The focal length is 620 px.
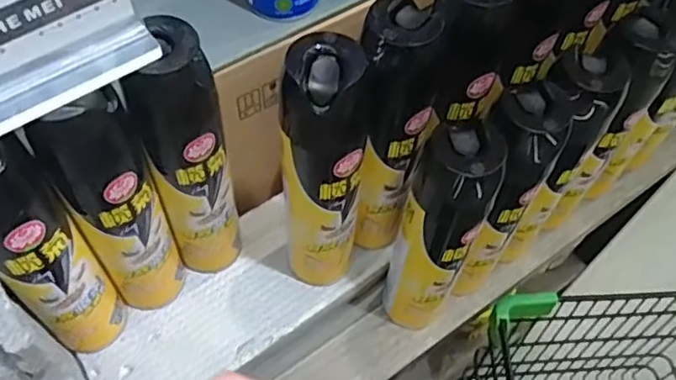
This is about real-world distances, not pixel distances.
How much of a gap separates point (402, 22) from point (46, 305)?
34.6cm

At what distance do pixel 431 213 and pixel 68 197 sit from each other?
26.8cm

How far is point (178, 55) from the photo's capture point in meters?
0.40

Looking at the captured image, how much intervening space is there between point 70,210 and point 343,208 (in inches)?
8.15

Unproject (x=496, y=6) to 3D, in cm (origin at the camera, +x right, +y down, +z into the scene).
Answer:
(11.4, -13.2, 44.8)

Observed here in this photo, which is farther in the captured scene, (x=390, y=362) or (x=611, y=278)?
(x=611, y=278)

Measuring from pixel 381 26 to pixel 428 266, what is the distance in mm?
218

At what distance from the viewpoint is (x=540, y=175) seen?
49.9 centimetres

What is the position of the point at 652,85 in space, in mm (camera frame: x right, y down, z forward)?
(267, -89, 528)

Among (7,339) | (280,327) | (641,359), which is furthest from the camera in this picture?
(641,359)

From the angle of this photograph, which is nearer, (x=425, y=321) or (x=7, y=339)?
(x=7, y=339)

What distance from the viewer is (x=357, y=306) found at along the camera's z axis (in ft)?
2.16

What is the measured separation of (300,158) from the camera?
45.3 cm

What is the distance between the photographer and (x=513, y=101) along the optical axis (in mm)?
458

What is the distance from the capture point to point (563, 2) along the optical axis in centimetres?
49.9

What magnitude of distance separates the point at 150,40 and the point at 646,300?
0.69m

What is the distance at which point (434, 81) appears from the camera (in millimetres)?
468

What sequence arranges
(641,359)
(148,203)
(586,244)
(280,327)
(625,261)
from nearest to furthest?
(148,203) < (280,327) < (641,359) < (586,244) < (625,261)

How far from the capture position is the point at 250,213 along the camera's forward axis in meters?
0.66

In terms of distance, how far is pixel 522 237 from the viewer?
2.083 ft

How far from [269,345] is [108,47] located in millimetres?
318

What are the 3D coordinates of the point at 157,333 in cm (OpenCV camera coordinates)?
(-16.9, 13.4, 58.3)

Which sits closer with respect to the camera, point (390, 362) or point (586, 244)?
point (390, 362)
